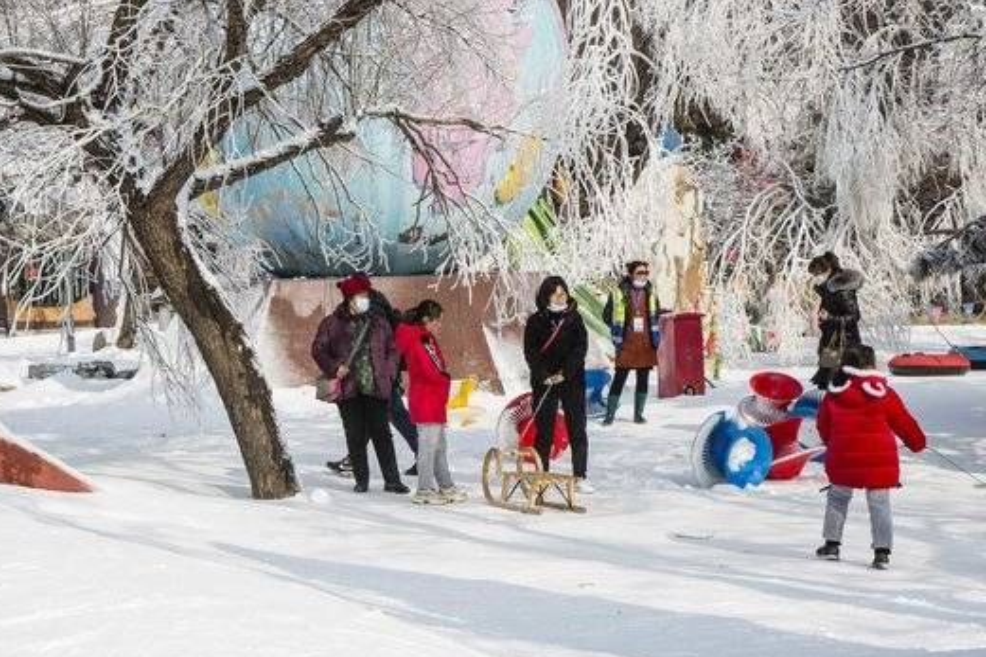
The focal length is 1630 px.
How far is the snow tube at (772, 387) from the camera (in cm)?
1115.6
